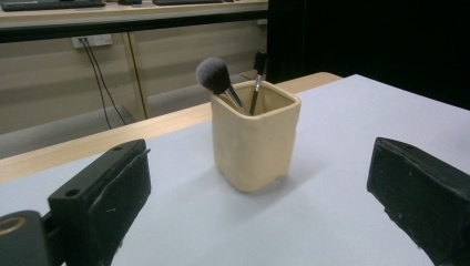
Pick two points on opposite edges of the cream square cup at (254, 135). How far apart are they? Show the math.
True size ~ 9.5 cm
Edge pixels: (213, 138), (295, 134)
Apparent size = sqrt((295 - 213)**2 + (138 - 134)**2) = 82 px
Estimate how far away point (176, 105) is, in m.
1.753
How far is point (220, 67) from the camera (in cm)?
25.1
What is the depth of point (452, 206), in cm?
6.2
